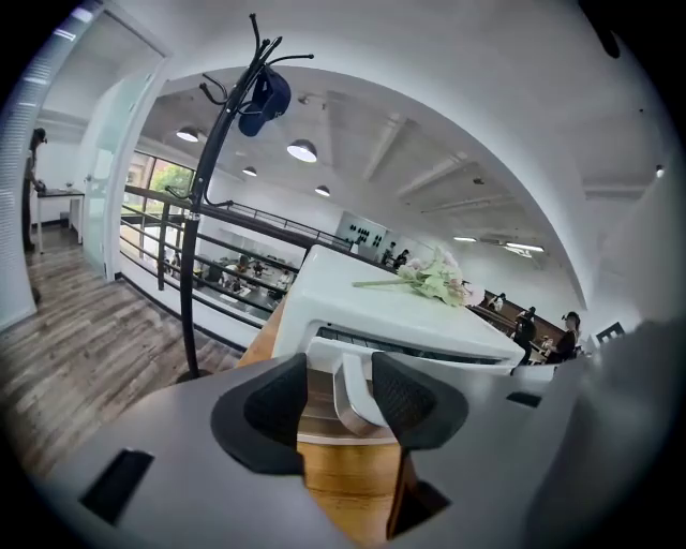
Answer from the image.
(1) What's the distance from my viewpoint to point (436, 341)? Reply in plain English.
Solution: Its depth is about 13.3 centimeters.
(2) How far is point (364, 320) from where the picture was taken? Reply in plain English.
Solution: I'd estimate 11.7 centimeters.
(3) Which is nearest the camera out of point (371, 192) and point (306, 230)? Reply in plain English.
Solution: Point (371, 192) sits closer.
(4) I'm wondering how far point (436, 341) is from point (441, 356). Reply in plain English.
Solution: Just about 3.3 centimeters.
